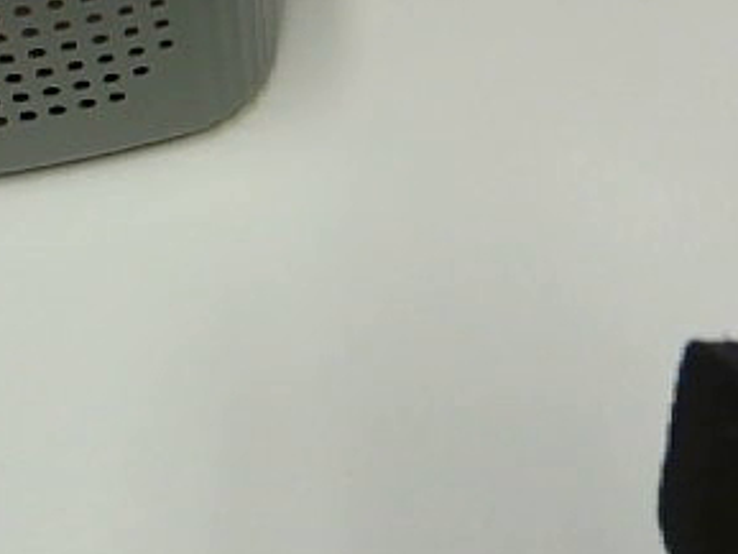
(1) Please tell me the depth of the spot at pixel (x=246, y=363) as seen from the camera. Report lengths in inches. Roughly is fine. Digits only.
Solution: 16
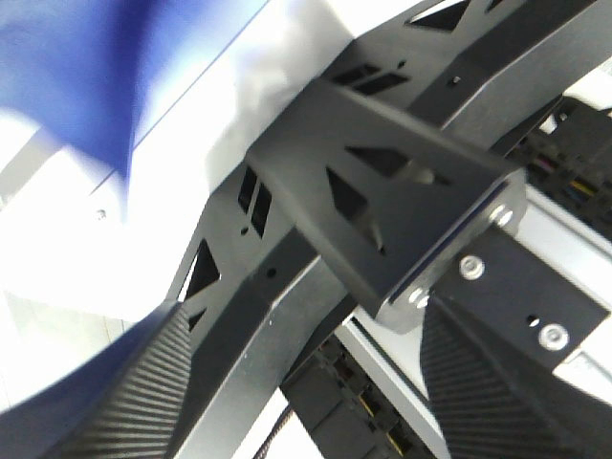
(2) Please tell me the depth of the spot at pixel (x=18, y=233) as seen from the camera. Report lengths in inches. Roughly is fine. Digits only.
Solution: 13
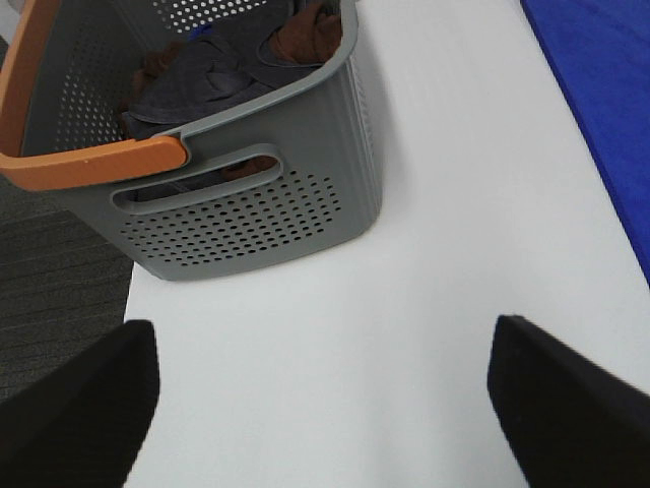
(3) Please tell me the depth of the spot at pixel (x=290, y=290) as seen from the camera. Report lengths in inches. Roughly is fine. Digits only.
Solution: 17
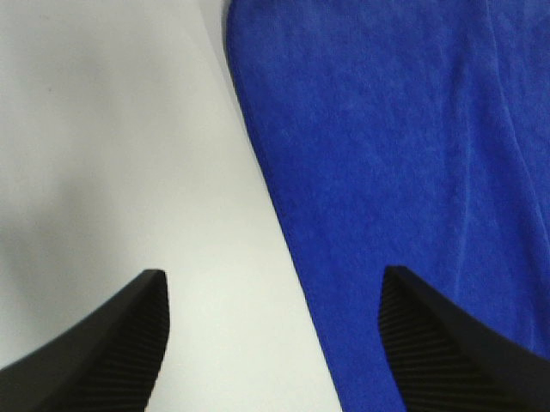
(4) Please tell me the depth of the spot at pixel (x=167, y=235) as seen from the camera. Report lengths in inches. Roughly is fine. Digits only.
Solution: 9
